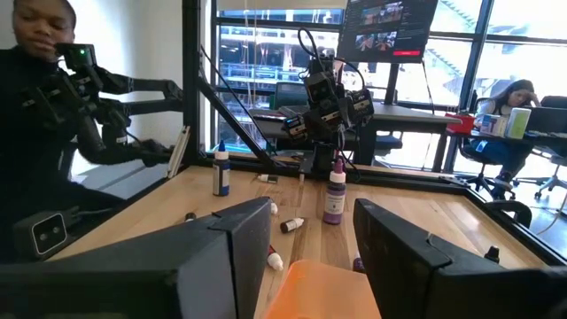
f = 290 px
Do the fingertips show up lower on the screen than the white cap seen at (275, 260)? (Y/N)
N.

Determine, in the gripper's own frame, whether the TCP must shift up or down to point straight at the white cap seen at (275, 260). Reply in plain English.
For pointing at the white cap seen at (275, 260), the required vertical shift in the gripper frame is down.

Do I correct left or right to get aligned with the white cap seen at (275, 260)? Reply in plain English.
To line up with the white cap seen at (275, 260), the gripper must shift left.

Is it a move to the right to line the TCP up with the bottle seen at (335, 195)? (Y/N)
Y

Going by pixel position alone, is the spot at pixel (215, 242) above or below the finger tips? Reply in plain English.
In the picture, the spot at pixel (215, 242) is below the finger tips.

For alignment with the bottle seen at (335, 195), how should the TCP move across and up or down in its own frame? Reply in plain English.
To line the gripper up with the bottle seen at (335, 195) in its own frame, it should move 2.8 in to the right and 7.3 in down.

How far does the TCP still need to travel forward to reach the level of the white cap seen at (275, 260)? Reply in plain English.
For the fingertips to be even with the white cap seen at (275, 260), the arm must advance 8.9 in.

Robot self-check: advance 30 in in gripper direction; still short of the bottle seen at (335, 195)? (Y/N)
N

